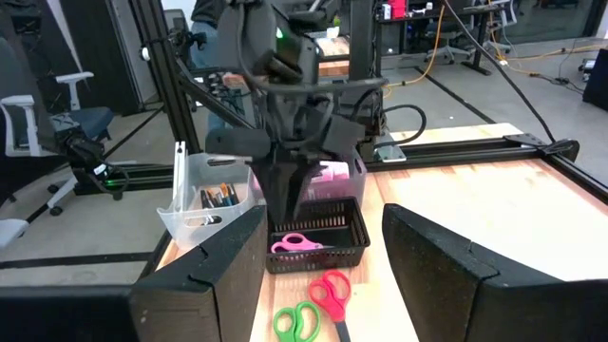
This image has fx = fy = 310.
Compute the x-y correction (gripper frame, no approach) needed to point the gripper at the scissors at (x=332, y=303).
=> right: 2.7 centimeters and down: 23.7 centimeters
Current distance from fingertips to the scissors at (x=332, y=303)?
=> approximately 31.5 centimeters
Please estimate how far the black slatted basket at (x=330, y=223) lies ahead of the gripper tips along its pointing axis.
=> approximately 34.9 centimeters
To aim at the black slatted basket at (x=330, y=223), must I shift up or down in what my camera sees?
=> down
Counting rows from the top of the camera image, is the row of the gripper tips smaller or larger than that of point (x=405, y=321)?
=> smaller
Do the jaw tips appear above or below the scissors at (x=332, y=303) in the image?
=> above
